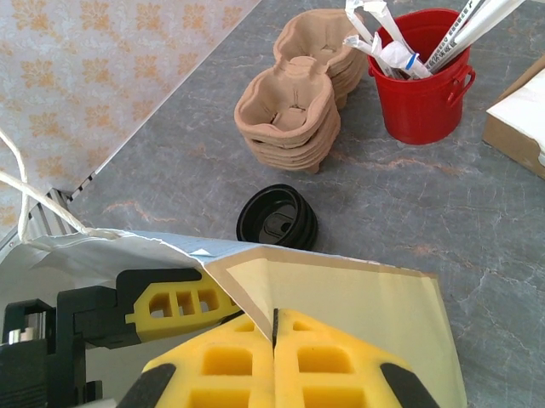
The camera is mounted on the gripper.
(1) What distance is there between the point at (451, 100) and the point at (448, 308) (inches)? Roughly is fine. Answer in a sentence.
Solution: The distance separating the point at (451, 100) and the point at (448, 308) is roughly 8 in.
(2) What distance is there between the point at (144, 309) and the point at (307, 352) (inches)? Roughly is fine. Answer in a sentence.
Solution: The distance separating the point at (144, 309) and the point at (307, 352) is roughly 4 in.
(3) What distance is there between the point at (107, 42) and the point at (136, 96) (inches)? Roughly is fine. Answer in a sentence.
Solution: The distance separating the point at (107, 42) and the point at (136, 96) is roughly 5 in.
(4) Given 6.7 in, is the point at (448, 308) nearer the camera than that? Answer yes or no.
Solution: No.
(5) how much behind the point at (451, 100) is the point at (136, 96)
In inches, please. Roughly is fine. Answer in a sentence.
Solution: Subtracting the depth of the point at (451, 100) from that of the point at (136, 96) gives 15 in.
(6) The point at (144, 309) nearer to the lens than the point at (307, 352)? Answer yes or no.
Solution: No.
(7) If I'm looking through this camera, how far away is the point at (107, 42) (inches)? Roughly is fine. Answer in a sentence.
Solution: The point at (107, 42) lies at roughly 24 in from the camera.
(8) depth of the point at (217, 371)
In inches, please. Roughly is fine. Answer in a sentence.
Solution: From the lens, the point at (217, 371) is about 3 in away.
